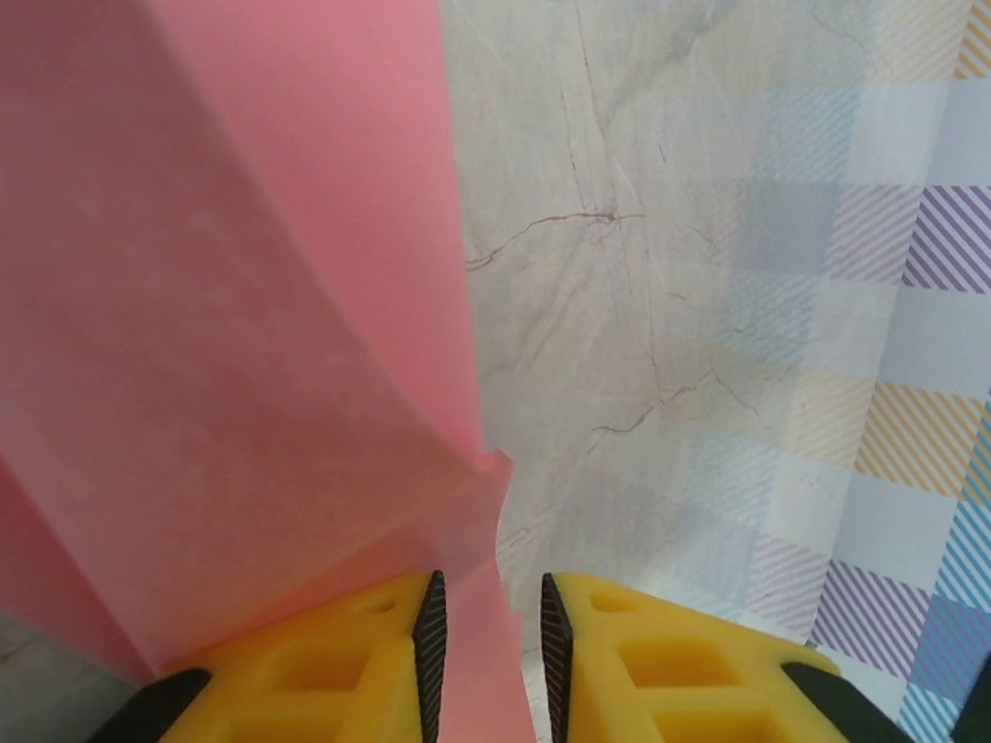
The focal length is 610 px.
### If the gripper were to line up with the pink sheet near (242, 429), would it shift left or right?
left

